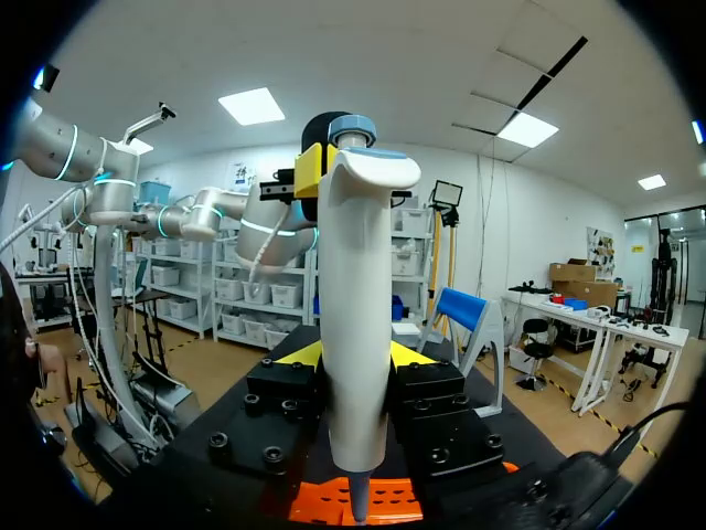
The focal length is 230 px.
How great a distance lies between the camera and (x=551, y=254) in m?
2.62

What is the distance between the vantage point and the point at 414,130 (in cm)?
241.1

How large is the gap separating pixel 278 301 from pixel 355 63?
2344 mm

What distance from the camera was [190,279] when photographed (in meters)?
2.77

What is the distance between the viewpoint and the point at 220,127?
2243mm

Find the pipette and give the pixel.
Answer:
(356,288)

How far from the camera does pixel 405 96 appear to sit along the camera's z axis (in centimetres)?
178.7

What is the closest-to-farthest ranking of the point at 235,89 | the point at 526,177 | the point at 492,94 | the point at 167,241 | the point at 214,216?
the point at 214,216 < the point at 492,94 < the point at 235,89 < the point at 167,241 < the point at 526,177

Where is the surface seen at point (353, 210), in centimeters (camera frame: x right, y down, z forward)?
(-0.2, -2.0, 9.9)

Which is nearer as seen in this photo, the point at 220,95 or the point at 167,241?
the point at 220,95

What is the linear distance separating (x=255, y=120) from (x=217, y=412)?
2.81m

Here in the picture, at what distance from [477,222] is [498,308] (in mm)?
2694

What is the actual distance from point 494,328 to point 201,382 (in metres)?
2.07

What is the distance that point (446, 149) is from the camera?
2.72 metres

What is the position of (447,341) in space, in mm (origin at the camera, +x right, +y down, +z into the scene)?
(383, 358, 900)

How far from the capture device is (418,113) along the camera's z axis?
2.04 metres

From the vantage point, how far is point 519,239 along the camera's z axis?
2.66 metres
